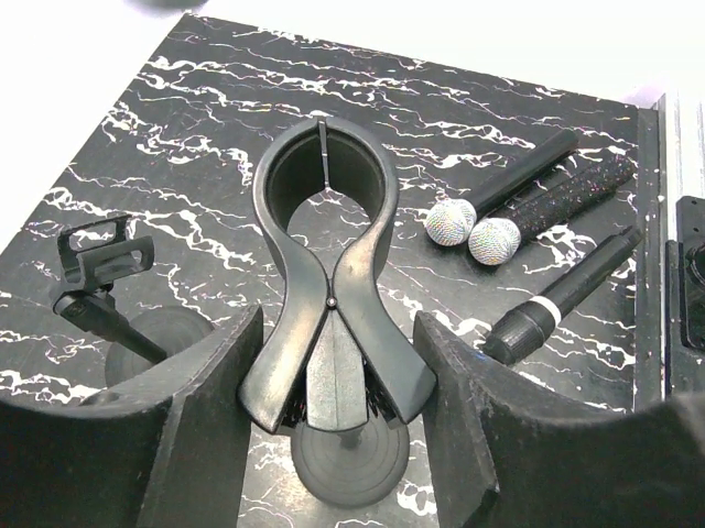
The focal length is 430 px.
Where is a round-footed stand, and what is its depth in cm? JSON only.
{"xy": [348, 470], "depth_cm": 39.4}
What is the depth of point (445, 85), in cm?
61.6
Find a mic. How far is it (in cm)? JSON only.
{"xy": [452, 219], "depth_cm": 46.0}
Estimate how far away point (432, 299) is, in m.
0.470
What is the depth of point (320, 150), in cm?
14.6
